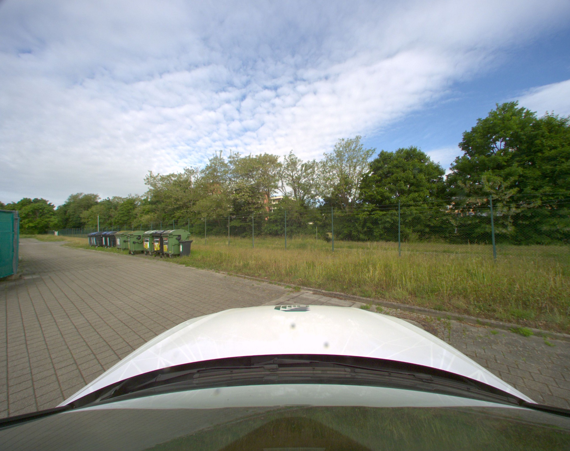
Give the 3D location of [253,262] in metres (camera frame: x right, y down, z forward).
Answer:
(-1.25, 1.33, 7.57)

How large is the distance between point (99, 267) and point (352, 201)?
72.8 feet

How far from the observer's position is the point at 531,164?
16.0m

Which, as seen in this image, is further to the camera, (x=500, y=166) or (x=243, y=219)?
(x=243, y=219)

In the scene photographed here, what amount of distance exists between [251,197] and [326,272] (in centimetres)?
2589

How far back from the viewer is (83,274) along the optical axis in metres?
7.14

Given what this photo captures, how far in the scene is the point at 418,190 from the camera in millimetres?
19394

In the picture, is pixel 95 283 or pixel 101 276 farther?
pixel 101 276

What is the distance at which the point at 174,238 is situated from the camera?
10350 millimetres

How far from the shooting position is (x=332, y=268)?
5.95m

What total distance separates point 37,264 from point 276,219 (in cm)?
2105

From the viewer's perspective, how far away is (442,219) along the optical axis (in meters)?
18.6

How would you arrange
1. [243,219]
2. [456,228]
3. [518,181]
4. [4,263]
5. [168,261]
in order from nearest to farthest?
1. [4,263]
2. [168,261]
3. [518,181]
4. [456,228]
5. [243,219]

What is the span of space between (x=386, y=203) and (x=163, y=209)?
46694mm

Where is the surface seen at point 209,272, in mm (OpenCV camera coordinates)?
(-2698, 1634, 7277)

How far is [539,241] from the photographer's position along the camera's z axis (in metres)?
14.0

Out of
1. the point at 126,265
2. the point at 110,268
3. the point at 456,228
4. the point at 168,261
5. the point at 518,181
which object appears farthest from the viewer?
the point at 456,228

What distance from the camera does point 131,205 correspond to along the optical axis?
2474 inches

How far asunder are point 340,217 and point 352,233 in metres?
3.83

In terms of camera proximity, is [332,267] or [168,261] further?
[168,261]

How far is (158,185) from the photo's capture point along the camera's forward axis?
158 feet

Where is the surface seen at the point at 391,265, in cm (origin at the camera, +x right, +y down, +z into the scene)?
(261, 102, 541)

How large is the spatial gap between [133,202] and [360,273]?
76.2 m
